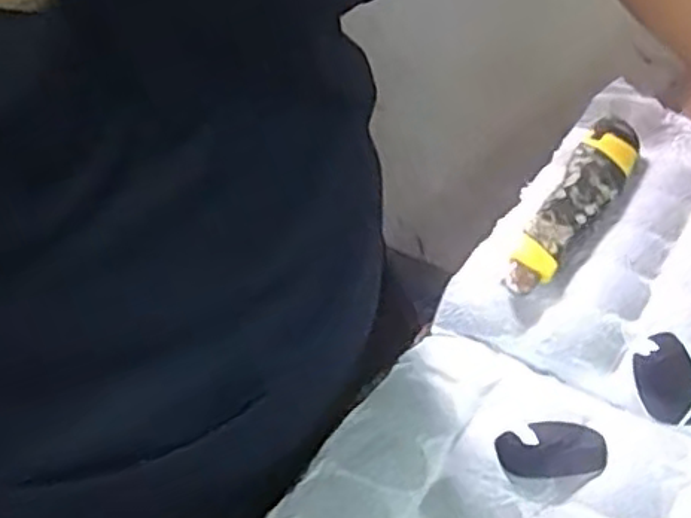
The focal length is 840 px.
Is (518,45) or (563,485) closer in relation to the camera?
(563,485)

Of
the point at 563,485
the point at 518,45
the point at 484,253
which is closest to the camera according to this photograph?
the point at 563,485

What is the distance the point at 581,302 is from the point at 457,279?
7.7cm

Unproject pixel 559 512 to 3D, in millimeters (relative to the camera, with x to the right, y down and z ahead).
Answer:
(103, 123, 389)

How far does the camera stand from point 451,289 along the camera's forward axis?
51.0 cm

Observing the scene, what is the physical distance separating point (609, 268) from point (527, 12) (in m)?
0.68

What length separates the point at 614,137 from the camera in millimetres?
537

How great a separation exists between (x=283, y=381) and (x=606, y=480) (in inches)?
6.46

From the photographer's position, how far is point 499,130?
3.776ft

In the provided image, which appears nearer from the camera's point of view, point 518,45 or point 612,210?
point 612,210

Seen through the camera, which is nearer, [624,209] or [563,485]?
[563,485]

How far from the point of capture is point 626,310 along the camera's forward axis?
18.63 inches

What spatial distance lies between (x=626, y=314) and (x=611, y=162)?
109 millimetres

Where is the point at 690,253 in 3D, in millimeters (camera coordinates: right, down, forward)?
(208, -4, 488)

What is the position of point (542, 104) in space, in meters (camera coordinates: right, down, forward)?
(0.258, -0.201, 1.100)

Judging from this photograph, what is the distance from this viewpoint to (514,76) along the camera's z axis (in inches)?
44.17

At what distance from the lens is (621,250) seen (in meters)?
0.50

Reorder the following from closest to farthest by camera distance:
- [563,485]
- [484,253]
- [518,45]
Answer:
[563,485] < [484,253] < [518,45]

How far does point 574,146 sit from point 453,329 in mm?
157

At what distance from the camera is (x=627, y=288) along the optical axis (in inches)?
18.94

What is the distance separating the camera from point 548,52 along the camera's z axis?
3.535 ft

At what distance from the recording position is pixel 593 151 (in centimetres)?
53.6

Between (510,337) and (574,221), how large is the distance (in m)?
0.09
